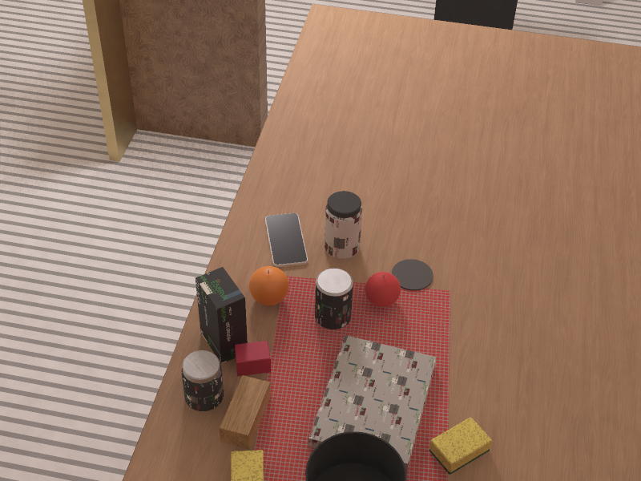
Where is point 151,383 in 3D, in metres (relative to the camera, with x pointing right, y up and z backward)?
(-0.512, -0.434, -3.008)

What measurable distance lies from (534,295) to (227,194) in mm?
1744

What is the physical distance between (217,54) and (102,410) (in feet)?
4.38

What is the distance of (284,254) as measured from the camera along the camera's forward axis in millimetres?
2139

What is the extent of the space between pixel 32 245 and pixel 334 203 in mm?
1688

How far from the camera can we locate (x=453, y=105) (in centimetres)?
253.7

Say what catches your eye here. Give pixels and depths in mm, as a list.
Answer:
- can (333, 298): 1931 mm
- box (375, 394): 1858 mm

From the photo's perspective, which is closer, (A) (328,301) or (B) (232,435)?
(B) (232,435)

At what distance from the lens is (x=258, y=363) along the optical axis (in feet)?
6.22

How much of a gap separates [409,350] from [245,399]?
339 millimetres

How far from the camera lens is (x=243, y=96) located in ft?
11.94

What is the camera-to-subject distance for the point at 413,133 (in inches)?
96.58

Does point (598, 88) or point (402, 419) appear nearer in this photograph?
point (402, 419)

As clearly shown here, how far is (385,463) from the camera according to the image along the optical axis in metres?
1.74

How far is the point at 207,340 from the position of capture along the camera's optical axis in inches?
77.44

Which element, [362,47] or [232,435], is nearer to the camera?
[232,435]

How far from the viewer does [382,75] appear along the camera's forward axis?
2621mm

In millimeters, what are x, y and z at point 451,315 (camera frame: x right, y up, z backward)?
(269, -154, -2037)
